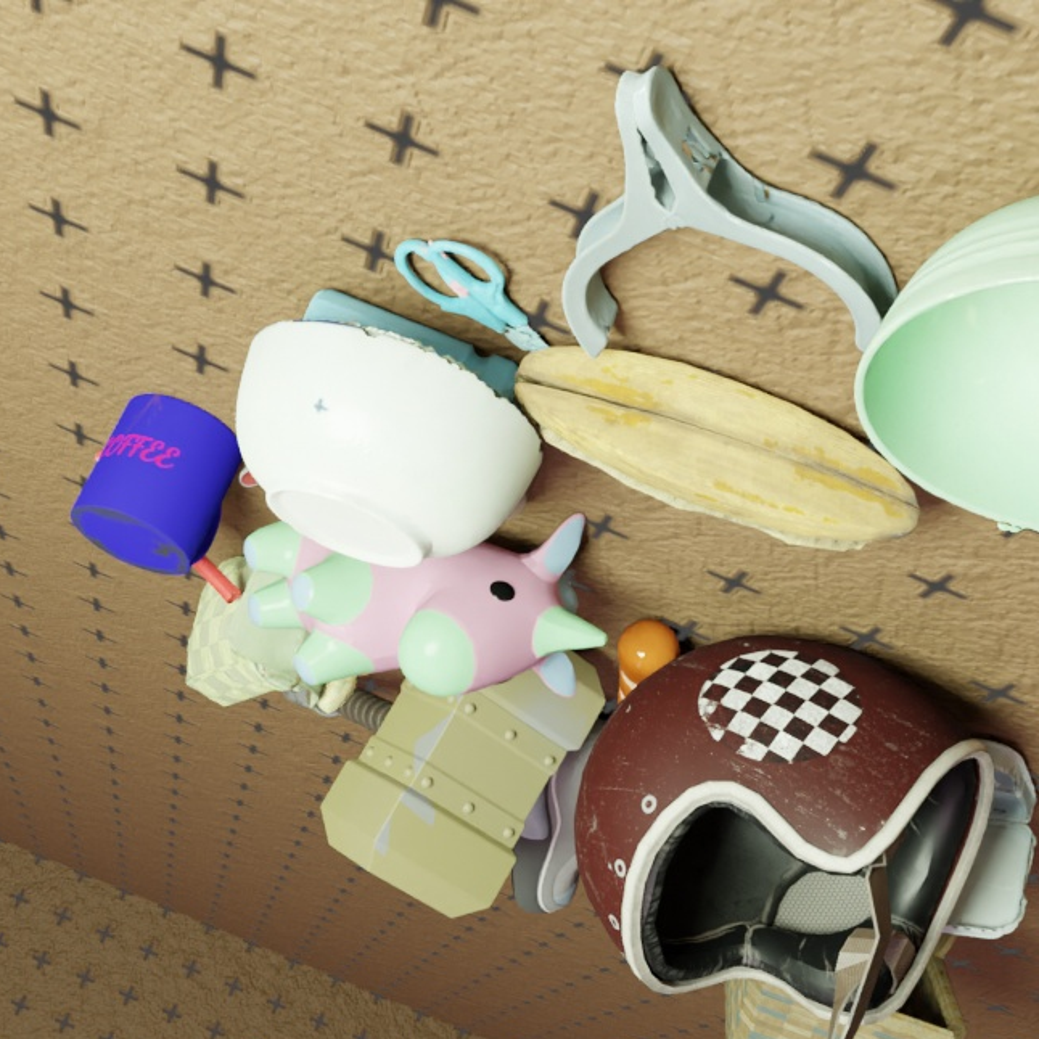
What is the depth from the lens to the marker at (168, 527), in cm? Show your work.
Edge pixels: (227, 430), (227, 602)
Actual size across the view ≈ 11.5 cm
Size in the image = 602 - 430 = 172 px
Focal length ≈ 1480 px
Distance = focal length · actual size / size in the image = 1480 · 11.5 / 172 = 99.0 cm
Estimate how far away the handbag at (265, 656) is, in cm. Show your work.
Edge pixels: (185, 682), (356, 682)
Actual size across the view ≈ 12.0 cm
Size in the image = 356 - 185 = 171 px
Distance = focal length · actual size / size in the image = 1480 · 12.0 / 171 = 103.9 cm
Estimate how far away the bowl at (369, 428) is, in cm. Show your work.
Edge pixels: (238, 443), (541, 443)
Actual size across the view ≈ 14.7 cm
Size in the image = 541 - 238 = 303 px
Distance = focal length · actual size / size in the image = 1480 · 14.7 / 303 = 71.8 cm
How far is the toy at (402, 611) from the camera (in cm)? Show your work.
Edge pixels: (251, 622), (574, 613)
Actual size across the view ≈ 19.5 cm
Size in the image = √((574 - 251)² + (622 - 613)²) = 323 px
Distance = focal length · actual size / size in the image = 1480 · 19.5 / 323 = 89.3 cm
